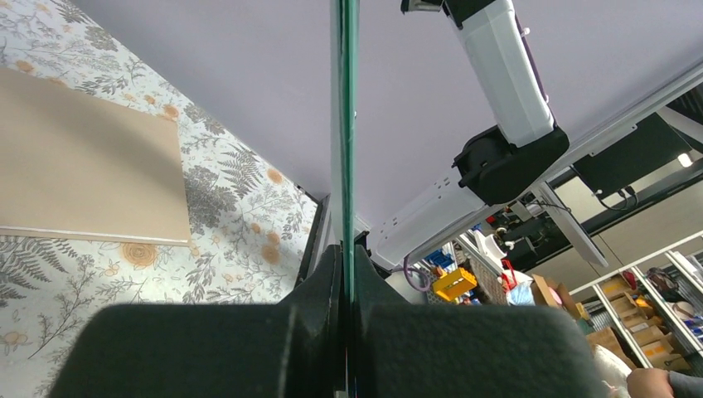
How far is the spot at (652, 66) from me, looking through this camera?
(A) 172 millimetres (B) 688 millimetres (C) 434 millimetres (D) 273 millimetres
(B)
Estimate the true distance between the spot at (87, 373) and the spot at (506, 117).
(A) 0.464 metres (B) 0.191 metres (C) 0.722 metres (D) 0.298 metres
(A)
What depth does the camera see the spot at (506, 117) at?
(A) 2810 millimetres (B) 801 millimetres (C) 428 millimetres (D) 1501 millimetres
(C)
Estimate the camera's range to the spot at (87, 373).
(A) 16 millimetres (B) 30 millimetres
(B)
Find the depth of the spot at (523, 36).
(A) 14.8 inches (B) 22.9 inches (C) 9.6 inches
(A)
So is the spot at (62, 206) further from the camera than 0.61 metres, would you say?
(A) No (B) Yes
(A)
